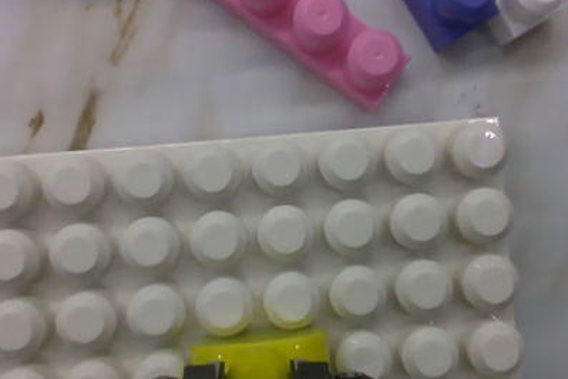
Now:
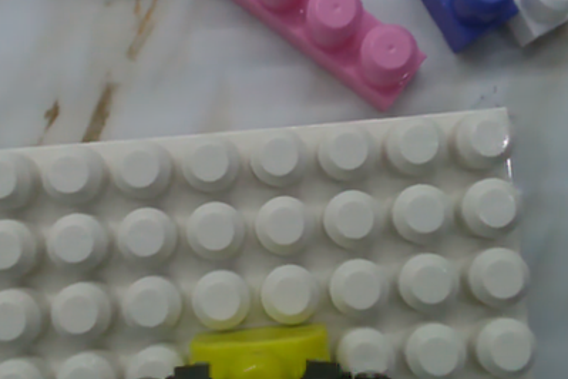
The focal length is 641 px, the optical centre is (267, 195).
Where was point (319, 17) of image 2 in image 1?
[306, 24]
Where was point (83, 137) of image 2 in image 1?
[70, 145]
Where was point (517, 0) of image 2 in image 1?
[498, 2]
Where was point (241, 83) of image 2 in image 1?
[231, 86]
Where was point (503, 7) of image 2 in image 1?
[485, 11]
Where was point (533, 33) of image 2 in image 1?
[512, 33]
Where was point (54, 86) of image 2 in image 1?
[43, 93]
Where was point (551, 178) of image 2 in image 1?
[530, 172]
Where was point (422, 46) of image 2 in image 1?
[406, 49]
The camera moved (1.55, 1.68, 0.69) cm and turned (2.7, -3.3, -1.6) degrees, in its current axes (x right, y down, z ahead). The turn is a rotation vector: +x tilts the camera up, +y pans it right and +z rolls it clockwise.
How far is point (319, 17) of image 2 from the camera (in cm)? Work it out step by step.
In image 1: (306, 24)
Lens distortion: small
Corrected for the turn = (306, 24) rotated by (-2.7, 3.3, 1.6) degrees = (347, 57)
Parallax in y = 57 - 17 = 40 px
Pixels from centre = 57 - 195 = -138 px
Depth = (focal length × move down - pixels from centre × move ahead) / parallax = (641 × 1.68 - (-138) × 0.69) / 40 = (1076.88 - (-95.22)) / 40 = 1172.1 / 40 = 29.3 cm
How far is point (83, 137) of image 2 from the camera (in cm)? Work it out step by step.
In image 1: (70, 145)
Lens distortion: small
Corrected for the turn = (70, 145) rotated by (-2.7, 3.3, 1.6) degrees = (111, 171)
Parallax in y = 171 - 137 = 34 px
Pixels from centre = 171 - 195 = -24 px
Depth = (focal length × move down - pixels from centre × move ahead) / parallax = (641 × 1.68 - (-24) × 0.69) / 34 = (1076.88 - (-16.56)) / 34 = 1093.44 / 34 = 32.2 cm
